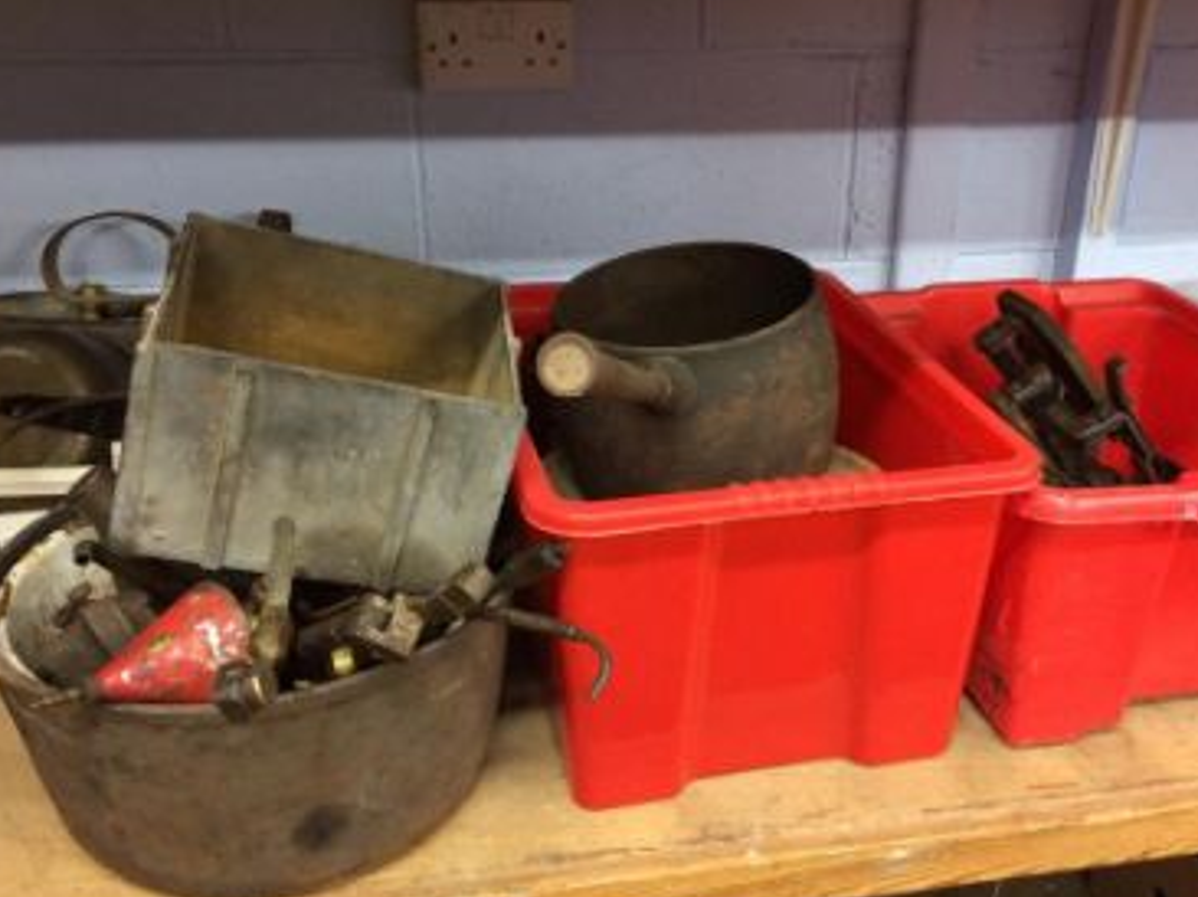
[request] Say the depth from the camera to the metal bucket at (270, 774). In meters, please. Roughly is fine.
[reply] About 1.30 meters.
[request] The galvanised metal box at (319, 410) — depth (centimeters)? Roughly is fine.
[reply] About 130 centimeters.
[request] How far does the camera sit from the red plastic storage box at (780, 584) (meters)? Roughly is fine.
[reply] About 1.44 meters.
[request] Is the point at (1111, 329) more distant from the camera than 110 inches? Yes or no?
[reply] No.
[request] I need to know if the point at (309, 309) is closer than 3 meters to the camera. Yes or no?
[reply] Yes.
